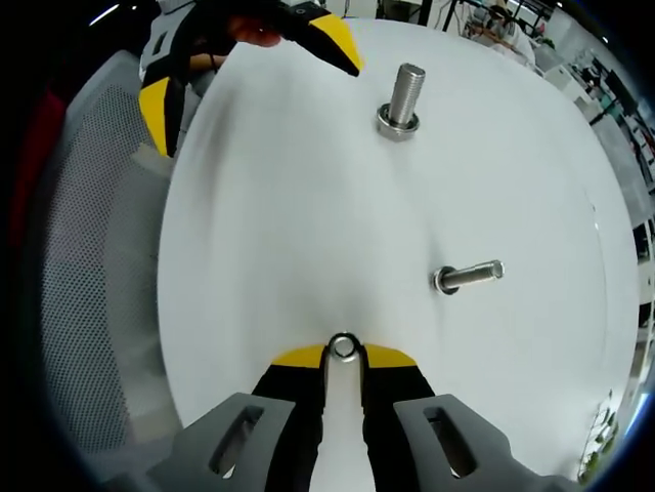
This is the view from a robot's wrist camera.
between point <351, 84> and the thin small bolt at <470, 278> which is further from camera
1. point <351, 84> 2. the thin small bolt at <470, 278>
1. point <351, 84>
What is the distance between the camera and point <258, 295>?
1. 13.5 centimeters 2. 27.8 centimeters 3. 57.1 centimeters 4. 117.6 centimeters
1. 13.5 centimeters
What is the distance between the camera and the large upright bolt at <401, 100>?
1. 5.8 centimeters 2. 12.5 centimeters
2. 12.5 centimeters
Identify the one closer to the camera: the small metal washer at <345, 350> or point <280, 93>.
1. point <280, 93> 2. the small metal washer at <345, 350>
2. the small metal washer at <345, 350>
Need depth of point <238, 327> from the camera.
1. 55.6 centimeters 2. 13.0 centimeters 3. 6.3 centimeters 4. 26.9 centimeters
2. 13.0 centimeters
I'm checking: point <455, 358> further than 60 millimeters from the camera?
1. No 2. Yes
2. Yes
